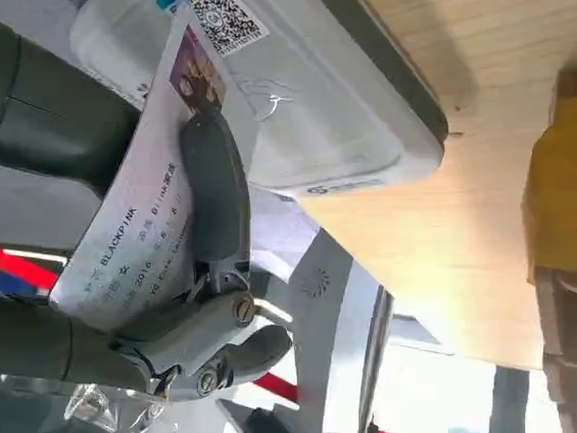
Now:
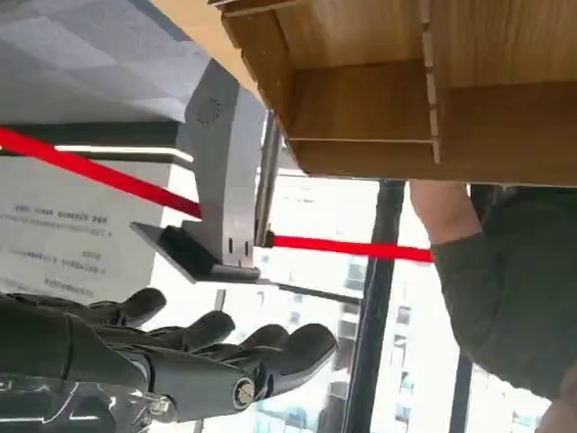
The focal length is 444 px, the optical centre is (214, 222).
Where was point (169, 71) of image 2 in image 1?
[269, 226]
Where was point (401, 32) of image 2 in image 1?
out of view
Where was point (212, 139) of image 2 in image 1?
[319, 314]
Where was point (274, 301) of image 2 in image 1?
out of view
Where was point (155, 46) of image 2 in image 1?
[260, 202]
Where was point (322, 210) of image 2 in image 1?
[423, 388]
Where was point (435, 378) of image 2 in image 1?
out of view
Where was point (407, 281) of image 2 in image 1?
out of view
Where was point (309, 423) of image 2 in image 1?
out of view
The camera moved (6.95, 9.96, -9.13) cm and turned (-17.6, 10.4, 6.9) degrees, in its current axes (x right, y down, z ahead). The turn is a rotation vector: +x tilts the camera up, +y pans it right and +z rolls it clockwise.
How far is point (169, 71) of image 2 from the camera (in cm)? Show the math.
Match in image 1: (269, 226)
Lens distortion: small
With the camera's turn undone = (269, 226) rotated by (17.6, -10.4, -6.9) degrees = (180, 84)
Parallax in y = 84 - 71 = 13 px
Pixels from centre = 84 - 222 = -138 px
Depth = (focal length × move down - pixels from centre × move ahead) / parallax = (444 × 9.96 - (-138) × (-9.13)) / 13 = (4422.24 - 1259.94) / 13 = 3162.3 / 13 = 243.3 cm
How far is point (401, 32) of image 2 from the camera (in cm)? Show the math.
Match in image 1: out of view, so can't triangulate
Estimated depth ≈ 25.8 cm
